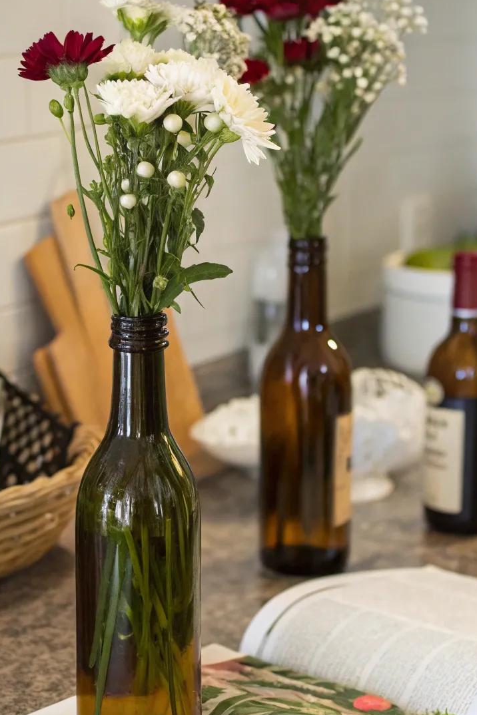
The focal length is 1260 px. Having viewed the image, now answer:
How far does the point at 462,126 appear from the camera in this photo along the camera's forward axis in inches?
97.5

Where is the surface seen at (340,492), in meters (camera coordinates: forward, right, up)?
(1.26, 0.10, -0.14)

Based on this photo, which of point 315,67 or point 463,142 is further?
point 463,142

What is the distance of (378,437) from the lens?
4.90 feet

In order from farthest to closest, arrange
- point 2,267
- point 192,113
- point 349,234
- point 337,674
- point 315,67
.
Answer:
1. point 349,234
2. point 2,267
3. point 315,67
4. point 337,674
5. point 192,113

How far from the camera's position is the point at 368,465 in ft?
4.97

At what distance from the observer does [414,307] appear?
1.98 m

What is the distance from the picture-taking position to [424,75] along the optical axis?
2.28 meters

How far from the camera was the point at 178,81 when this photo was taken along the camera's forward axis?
73 cm

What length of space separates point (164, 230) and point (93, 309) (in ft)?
2.38

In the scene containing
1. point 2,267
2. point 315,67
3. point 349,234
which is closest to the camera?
point 315,67

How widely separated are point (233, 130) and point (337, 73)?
50 cm

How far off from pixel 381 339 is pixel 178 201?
55.8 inches

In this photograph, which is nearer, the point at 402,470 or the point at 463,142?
the point at 402,470

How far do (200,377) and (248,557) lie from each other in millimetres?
444

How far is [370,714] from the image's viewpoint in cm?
94

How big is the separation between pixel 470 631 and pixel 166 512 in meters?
0.37

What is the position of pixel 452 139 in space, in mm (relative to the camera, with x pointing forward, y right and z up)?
(2451, 415, 423)

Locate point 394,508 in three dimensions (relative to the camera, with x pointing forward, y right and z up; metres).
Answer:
(1.50, 0.19, -0.18)

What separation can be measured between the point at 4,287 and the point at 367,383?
480 millimetres

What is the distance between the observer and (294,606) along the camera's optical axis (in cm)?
111

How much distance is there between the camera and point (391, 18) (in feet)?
4.06

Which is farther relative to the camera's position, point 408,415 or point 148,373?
point 408,415
